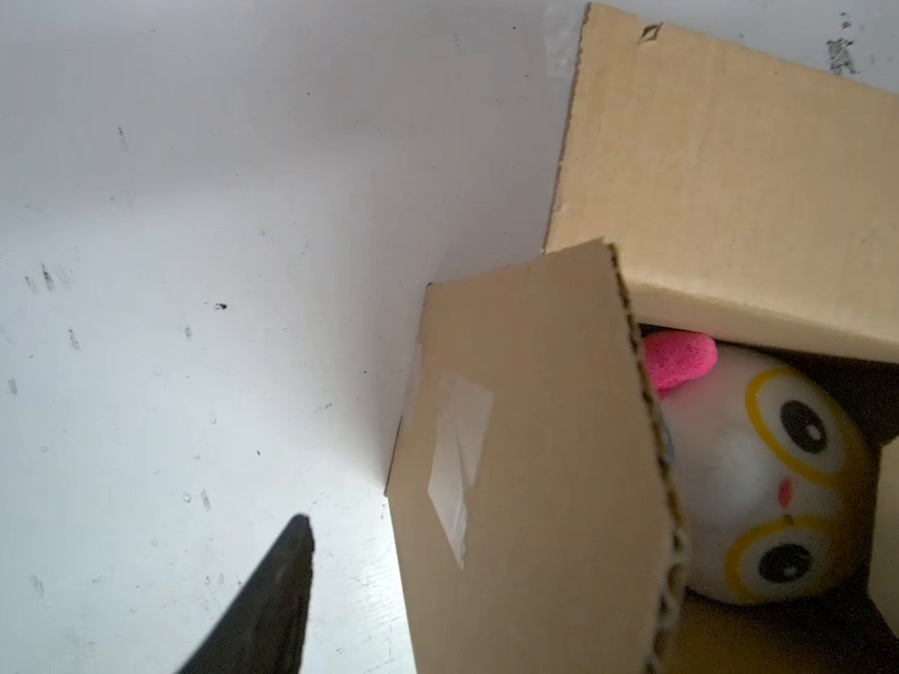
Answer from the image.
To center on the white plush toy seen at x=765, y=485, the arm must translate right.
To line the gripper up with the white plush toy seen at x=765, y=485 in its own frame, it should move 16.1 cm to the right and 6.5 cm down.
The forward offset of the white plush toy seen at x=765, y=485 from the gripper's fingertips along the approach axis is 6.6 cm.
